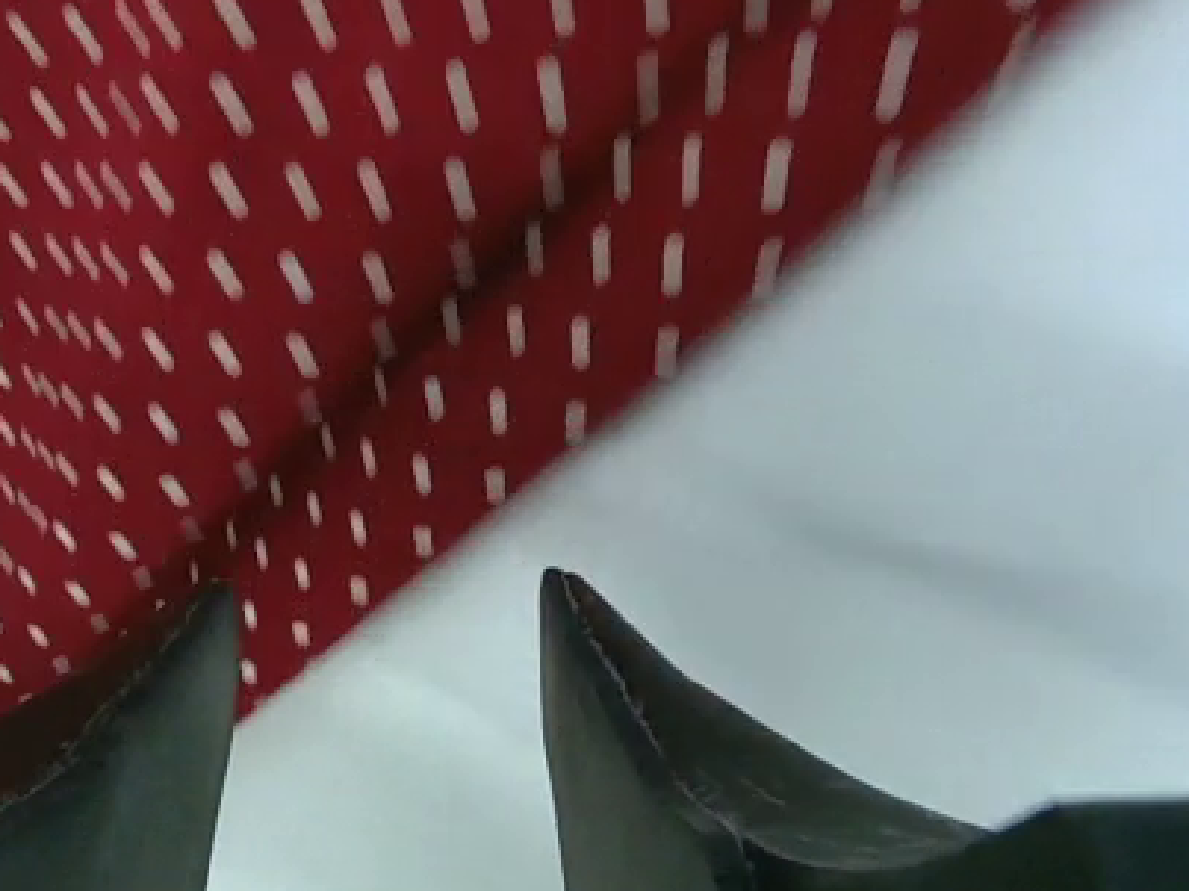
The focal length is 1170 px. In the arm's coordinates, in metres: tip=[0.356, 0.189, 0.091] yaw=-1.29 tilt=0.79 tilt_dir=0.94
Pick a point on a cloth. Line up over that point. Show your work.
Cloth: at (143, 166)
Going straight down, the gripper lands at: (560, 498)
Error right in the picture ~ -0.075 m
Error up in the picture ~ 0.053 m
Picture right, in the arm's axes = (cos(yaw), sin(yaw)) = (cos(-1.29), sin(-1.29)) = (0.277, -0.961)
Picture up, in the arm's axes = (-sin(yaw), cos(yaw)) = (0.961, 0.277)
Move = error right * picture right + error up * picture up = -0.075 * (0.277, -0.961) + 0.053 * (0.961, 0.277) = (0.030, 0.087) m
New position = tip + move = (0.356, 0.189) + (0.030, 0.087) = (0.386, 0.276) m
Length of the move = sqrt(0.030**2 + 0.087**2) = 0.092 m
Lined up to begin with (within 0.02 m)? 0.092 >= 0.02, so no
